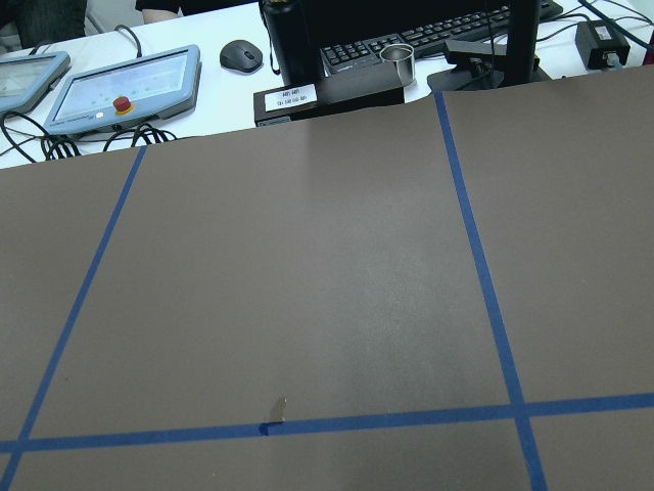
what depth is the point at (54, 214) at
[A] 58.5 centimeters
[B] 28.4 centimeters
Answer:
A
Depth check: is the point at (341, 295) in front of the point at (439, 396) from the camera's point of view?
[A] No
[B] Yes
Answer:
A
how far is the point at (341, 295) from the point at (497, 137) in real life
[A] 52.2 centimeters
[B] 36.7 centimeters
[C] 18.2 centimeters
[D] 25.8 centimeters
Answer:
D
